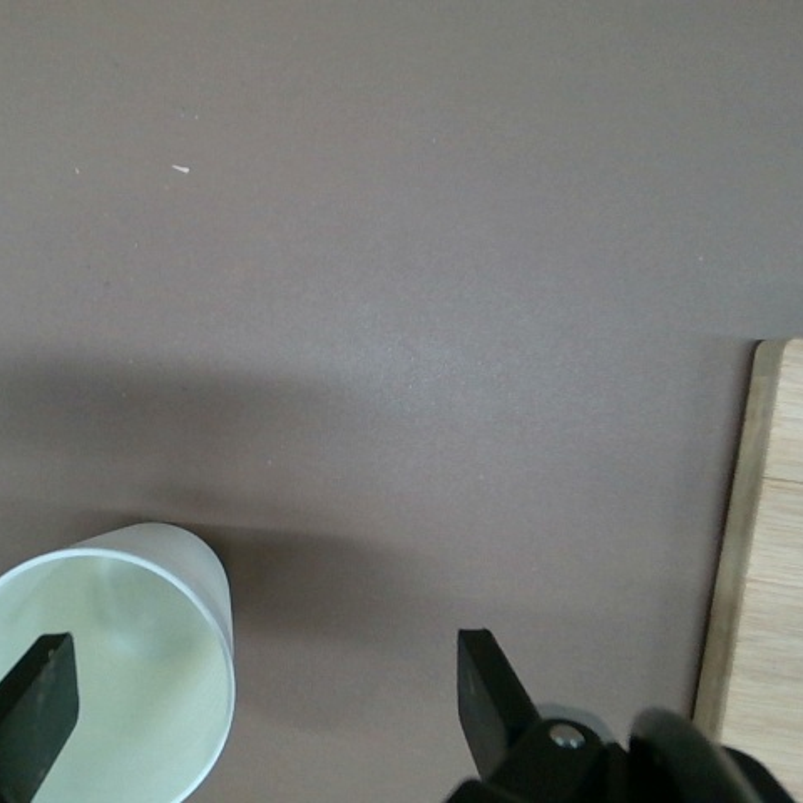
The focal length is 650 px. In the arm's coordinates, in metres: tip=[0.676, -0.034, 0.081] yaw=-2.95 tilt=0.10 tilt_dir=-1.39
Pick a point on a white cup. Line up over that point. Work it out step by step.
White cup: at (139, 593)
Going straight down, the gripper lands at: (278, 558)
Offset right in the picture ≈ -0.053 m
Offset up in the picture ≈ -0.012 m
Picture right, in the arm's axes = (cos(yaw), sin(yaw)) = (cos(-2.95), sin(-2.95)) = (-0.982, -0.190)
Picture up, in the arm's axes = (-sin(yaw), cos(yaw)) = (0.190, -0.982)
Move = offset right × picture right + offset up × picture up = -0.053 × (-0.982, -0.190) + (-0.012) × (0.190, -0.982) = (0.050, 0.022) m
Target = tip + move = (0.676, -0.034) + (0.050, 0.022) = (0.726, -0.012) m
Length of the move = √(0.050² + 0.022²) = 0.055 m
Lined up already (within 0.02 m)? 0.055 ≥ 0.02, so no
